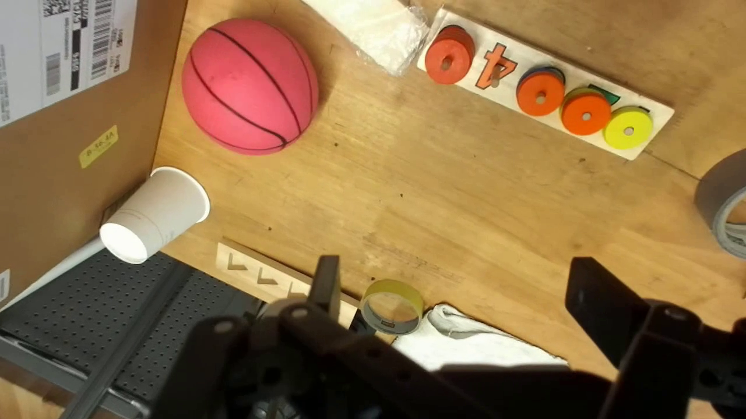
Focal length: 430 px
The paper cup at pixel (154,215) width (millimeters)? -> Roughly 73 millimeters.
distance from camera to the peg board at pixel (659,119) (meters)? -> Roughly 0.364 meters.
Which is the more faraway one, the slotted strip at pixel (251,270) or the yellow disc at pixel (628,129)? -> The slotted strip.
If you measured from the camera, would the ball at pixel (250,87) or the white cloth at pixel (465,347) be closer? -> The ball.
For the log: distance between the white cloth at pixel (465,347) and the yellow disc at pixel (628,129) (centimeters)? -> Roughly 35.9 centimeters.
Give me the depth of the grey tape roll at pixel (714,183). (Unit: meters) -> Roughly 0.375 meters.
